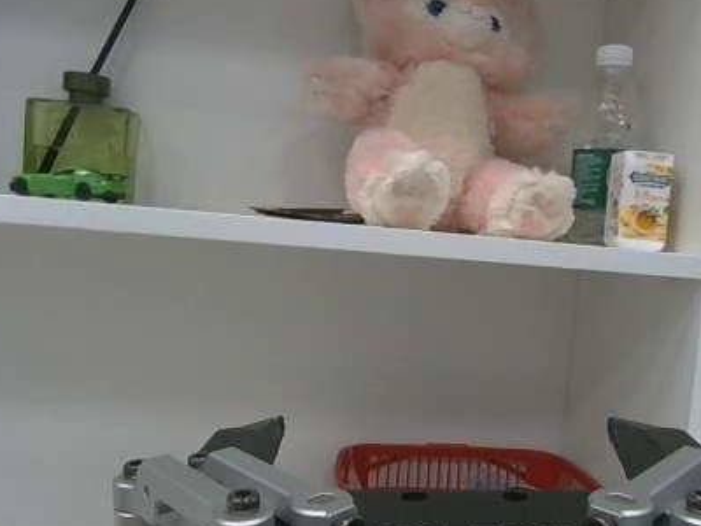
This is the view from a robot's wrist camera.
Input: Compute the depth of the surface at <684, 18> in camera coordinates. In mm, please. Format: JSON
Output: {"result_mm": 558}
Input: Range to the surface at <460, 230>? In mm, please. Format: JSON
Output: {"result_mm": 594}
Input: How far do you reckon the surface at <365, 267> is from the surface at <167, 179>? In mm, please. Format: JSON
Output: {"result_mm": 215}
Input: How far is it from the surface at <684, 18> over to the surface at <225, 100>? In mm, please. Format: JSON
Output: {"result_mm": 431}
Input: Kindly provide the distance between the surface at <507, 334> and the surface at <128, 412>. In mm, please. Format: JSON
Output: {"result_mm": 399}
Input: Need depth of the surface at <507, 334> from the camera. In mm, please. Format: JSON
Output: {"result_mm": 733}
